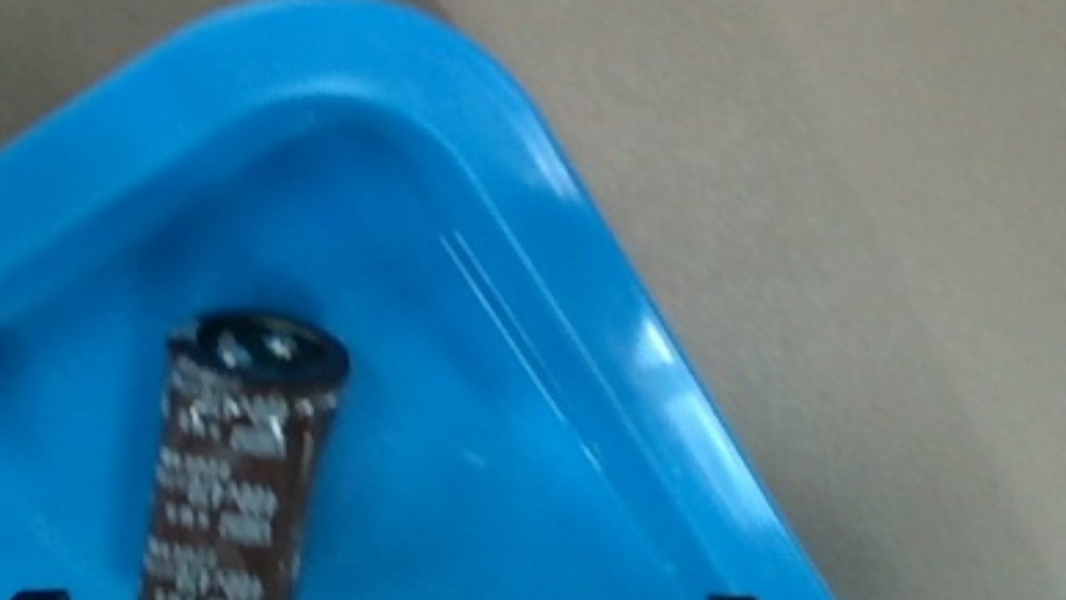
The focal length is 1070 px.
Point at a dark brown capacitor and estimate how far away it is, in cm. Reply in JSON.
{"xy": [235, 510], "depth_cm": 16.7}
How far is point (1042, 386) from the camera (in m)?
0.21
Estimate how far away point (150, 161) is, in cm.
14.7
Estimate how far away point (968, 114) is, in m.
0.19
